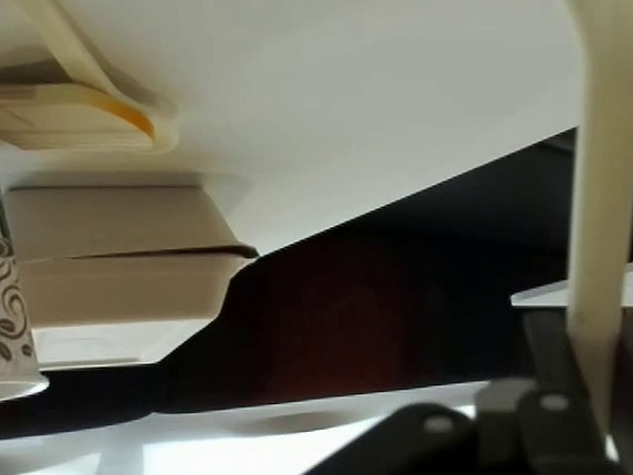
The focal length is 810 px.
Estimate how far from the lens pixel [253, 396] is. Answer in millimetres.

Measured from the camera, pixel [253, 396] is 1429 millimetres away.

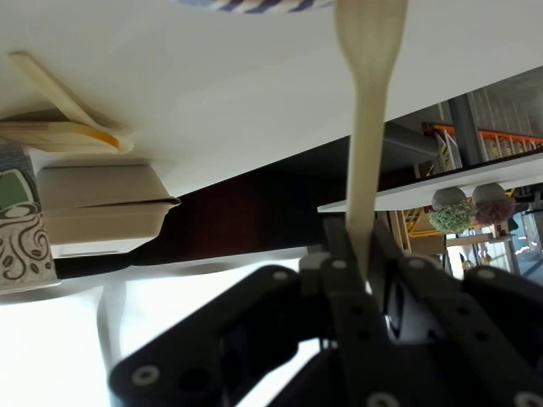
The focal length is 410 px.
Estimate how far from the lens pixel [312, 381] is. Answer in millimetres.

Measured from the camera, pixel [312, 381] is 83 millimetres away.

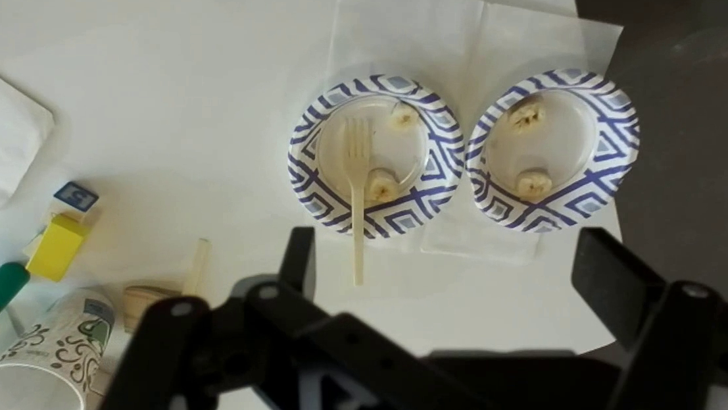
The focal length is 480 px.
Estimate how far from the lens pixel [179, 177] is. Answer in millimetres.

Measured from the camera, pixel [179, 177] is 437 millimetres away.

